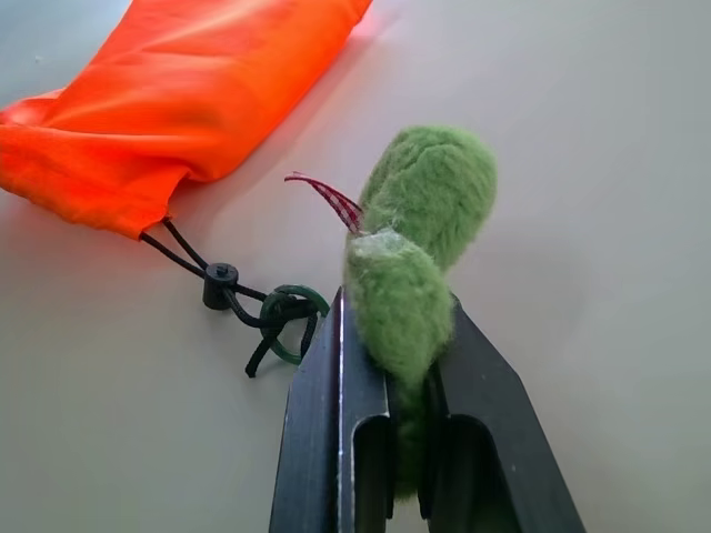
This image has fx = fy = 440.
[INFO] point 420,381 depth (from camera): 6.4 cm
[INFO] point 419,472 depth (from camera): 6.5 cm
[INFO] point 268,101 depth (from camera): 19.2 cm
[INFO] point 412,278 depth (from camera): 6.5 cm
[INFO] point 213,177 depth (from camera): 18.0 cm
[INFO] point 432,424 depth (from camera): 6.1 cm
